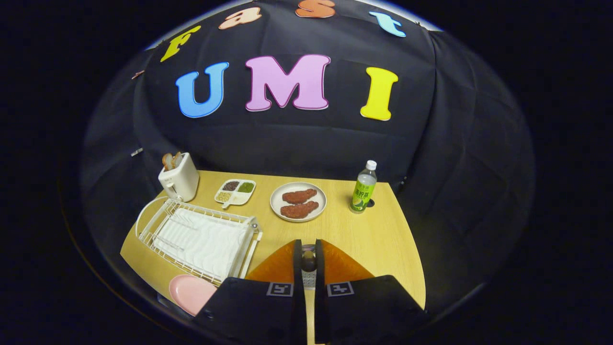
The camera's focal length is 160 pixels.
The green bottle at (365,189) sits 45.0 cm from the camera.
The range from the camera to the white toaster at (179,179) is 43.6 cm.
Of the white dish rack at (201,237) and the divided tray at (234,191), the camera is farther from the divided tray.
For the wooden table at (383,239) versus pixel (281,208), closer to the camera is the wooden table at (383,239).
